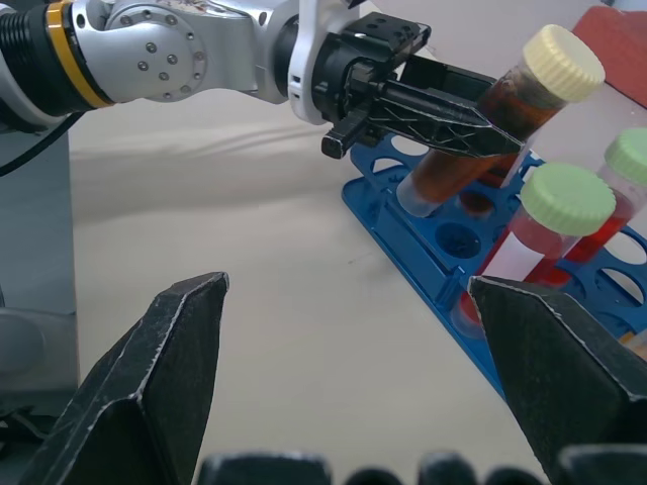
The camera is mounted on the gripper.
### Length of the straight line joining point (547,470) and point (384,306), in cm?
roughly 18.3 centimeters

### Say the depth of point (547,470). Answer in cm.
roughly 7.3 centimeters

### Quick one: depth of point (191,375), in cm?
roughly 7.4 centimeters

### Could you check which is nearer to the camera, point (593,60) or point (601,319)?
point (593,60)

